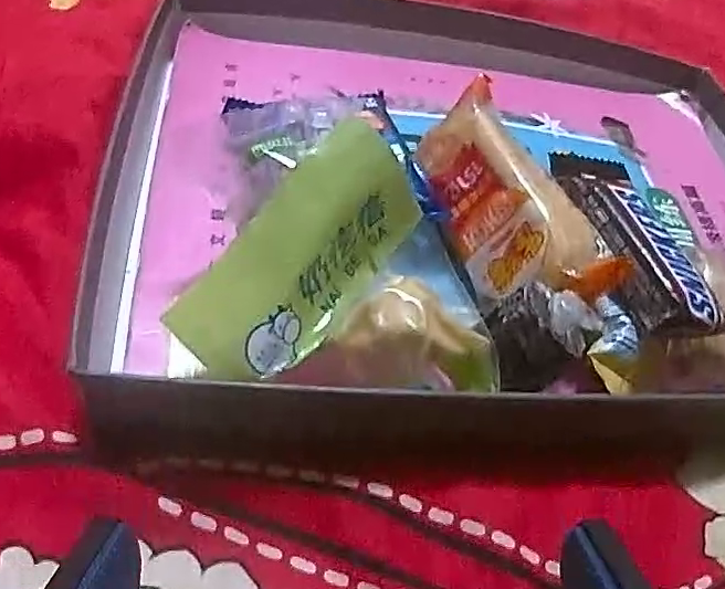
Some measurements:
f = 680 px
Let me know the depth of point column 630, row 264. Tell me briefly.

Roughly 20.6 centimetres.

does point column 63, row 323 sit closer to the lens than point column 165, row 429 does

No

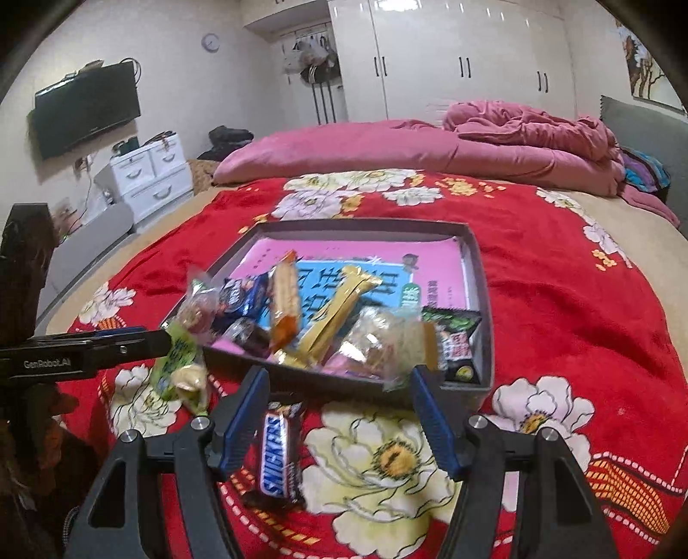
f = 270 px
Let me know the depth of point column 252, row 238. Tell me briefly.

Roughly 37.3 centimetres.

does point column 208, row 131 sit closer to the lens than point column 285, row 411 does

No

